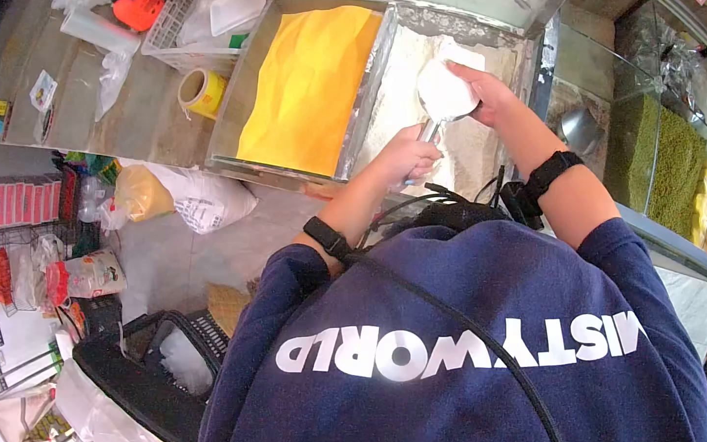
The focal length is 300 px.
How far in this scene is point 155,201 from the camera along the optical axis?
1265 millimetres

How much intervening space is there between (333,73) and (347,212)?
40.4 centimetres

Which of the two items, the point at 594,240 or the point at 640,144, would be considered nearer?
the point at 594,240

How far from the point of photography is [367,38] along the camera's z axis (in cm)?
57.1

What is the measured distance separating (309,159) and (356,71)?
21.4 centimetres

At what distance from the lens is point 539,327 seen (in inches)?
5.95

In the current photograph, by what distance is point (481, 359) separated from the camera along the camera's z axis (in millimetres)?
140

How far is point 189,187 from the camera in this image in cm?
124.7

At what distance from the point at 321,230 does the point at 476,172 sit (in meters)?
0.39

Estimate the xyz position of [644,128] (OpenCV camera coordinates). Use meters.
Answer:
(0.657, -0.247, 0.426)

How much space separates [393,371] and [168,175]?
1.45m

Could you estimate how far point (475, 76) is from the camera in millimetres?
343

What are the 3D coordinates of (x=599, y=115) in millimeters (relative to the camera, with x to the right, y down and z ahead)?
(641, -314, 571)

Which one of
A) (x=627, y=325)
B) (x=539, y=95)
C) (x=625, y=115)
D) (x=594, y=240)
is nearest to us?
(x=627, y=325)

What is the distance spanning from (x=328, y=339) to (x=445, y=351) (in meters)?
0.07

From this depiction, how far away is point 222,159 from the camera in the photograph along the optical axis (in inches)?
23.08

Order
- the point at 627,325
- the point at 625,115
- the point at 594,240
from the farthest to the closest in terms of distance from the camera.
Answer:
the point at 625,115 → the point at 594,240 → the point at 627,325

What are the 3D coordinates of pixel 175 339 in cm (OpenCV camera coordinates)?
(-89.0, 53.9, 119.5)

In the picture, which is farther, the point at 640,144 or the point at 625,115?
the point at 625,115

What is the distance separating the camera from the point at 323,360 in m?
0.17

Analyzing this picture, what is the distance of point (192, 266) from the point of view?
1536 millimetres

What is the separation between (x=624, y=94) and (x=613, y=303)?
30.25 inches
